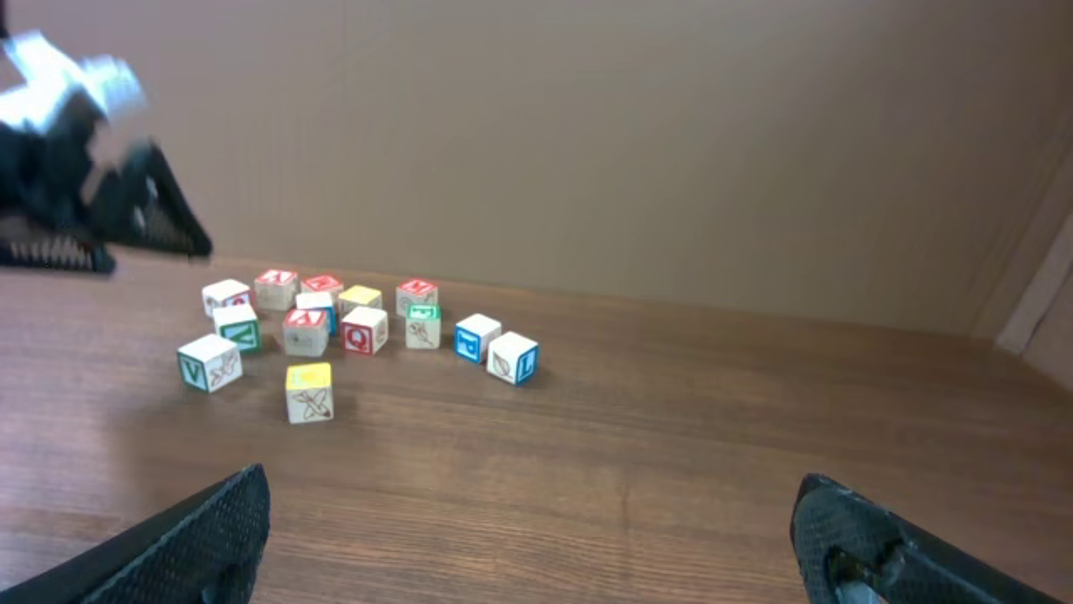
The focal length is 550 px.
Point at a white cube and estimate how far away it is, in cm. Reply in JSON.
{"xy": [210, 361], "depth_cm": 39.7}
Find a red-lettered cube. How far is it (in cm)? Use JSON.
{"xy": [277, 282], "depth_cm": 52.4}
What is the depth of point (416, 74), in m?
0.55
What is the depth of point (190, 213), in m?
0.35
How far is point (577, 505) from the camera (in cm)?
34.2
